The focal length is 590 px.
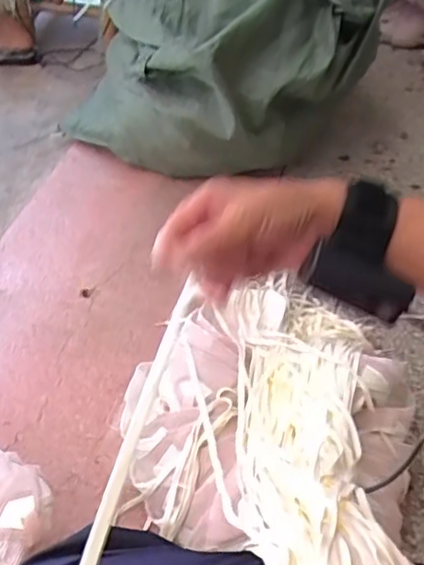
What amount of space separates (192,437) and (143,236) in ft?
1.880

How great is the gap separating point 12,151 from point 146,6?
0.513 meters

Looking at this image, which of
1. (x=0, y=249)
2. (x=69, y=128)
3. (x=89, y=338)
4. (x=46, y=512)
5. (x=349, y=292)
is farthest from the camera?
(x=69, y=128)

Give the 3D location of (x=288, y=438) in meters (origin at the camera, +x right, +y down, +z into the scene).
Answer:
(0.102, 0.206, 0.779)

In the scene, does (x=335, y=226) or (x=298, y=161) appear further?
(x=298, y=161)

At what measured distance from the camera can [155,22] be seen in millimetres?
1146

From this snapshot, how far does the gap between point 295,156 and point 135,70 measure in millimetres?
370

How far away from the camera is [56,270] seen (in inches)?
45.51

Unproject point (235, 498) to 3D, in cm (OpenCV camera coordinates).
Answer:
(2.6, 23.8, 65.7)

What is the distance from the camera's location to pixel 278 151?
45.96 inches

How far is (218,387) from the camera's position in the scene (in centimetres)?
86.1

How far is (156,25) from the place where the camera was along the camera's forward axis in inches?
44.81

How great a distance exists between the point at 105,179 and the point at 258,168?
372 mm

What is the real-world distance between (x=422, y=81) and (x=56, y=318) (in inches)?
55.38

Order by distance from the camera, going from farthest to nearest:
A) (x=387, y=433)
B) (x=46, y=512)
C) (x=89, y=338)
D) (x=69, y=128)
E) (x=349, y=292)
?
1. (x=69, y=128)
2. (x=89, y=338)
3. (x=387, y=433)
4. (x=46, y=512)
5. (x=349, y=292)

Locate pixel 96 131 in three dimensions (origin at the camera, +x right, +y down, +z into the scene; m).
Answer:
(-0.264, -0.346, 1.334)

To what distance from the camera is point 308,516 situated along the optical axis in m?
0.527

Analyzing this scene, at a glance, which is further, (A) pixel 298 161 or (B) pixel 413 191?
(B) pixel 413 191

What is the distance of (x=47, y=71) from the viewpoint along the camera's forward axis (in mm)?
1625

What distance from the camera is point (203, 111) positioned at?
1.109m

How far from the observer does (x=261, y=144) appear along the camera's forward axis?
115.0 centimetres

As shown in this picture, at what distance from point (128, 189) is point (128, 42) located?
31.4 cm

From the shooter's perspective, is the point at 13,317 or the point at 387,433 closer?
the point at 387,433
